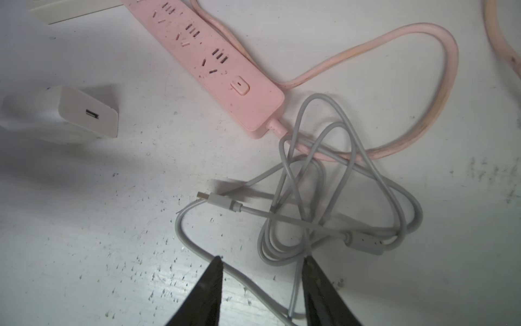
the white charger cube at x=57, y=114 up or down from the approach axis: up
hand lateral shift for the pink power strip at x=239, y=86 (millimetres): left by 20
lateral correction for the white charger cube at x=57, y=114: left
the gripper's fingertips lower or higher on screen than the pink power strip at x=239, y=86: lower
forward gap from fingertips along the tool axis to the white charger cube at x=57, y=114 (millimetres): 85
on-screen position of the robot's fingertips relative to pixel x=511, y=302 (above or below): above
